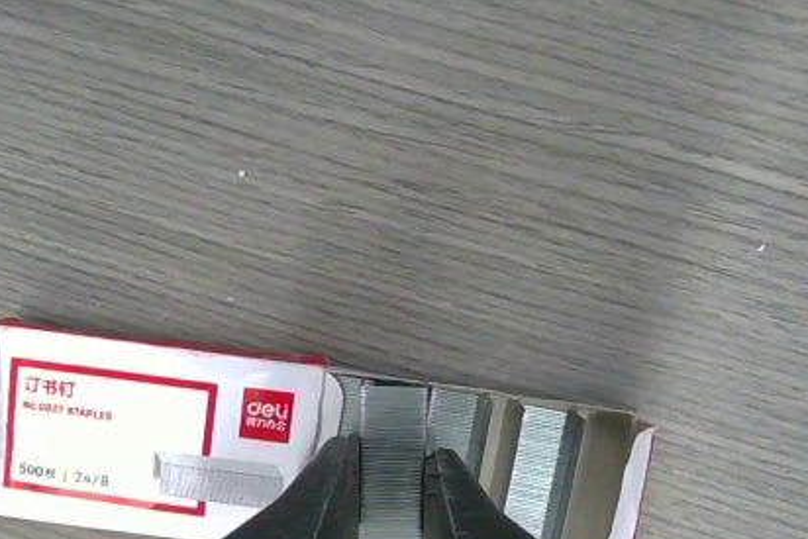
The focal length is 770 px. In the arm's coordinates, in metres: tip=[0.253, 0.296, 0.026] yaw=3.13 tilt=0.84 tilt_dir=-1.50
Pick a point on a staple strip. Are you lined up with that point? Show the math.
Staple strip: at (395, 471)
Where the gripper would land if lowered vertically: (388, 464)
Gap right in the picture ≈ 0.001 m
Gap up in the picture ≈ -0.002 m
Picture right, in the arm's axes = (cos(yaw), sin(yaw)) = (cos(3.13), sin(3.13)) = (-1.000, 0.012)
Picture up, in the arm's axes = (-sin(yaw), cos(yaw)) = (-0.012, -1.000)
Move = gap right × picture right + gap up × picture up = 0.001 × (-1.000, 0.012) + (-0.002) × (-0.012, -1.000) = (-0.001, 0.002) m
Target = tip + move = (0.253, 0.296) + (-0.001, 0.002) = (0.252, 0.298) m
Length of the move = √((-0.001)² + 0.002²) = 0.002 m
Lined up (within 0.02 m)? 0.002 < 0.02, so yes
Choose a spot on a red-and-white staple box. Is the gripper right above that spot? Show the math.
Red-and-white staple box: at (136, 434)
Where the gripper would land if lowered vertically: (388, 464)
Gap right in the picture ≈ -0.049 m
Gap up in the picture ≈ 0.004 m
Picture right, in the arm's axes = (cos(yaw), sin(yaw)) = (cos(3.13), sin(3.13)) = (-1.000, 0.012)
Picture up, in the arm's axes = (-sin(yaw), cos(yaw)) = (-0.012, -1.000)
Move = gap right × picture right + gap up × picture up = -0.049 × (-1.000, 0.012) + 0.004 × (-0.012, -1.000) = (0.049, -0.005) m
Target = tip + move = (0.253, 0.296) + (0.049, -0.005) = (0.302, 0.291) m
Length of the move = √(0.049² + (-0.005)²) = 0.049 m
Lined up (within 0.02 m)? 0.049 ≥ 0.02, so no
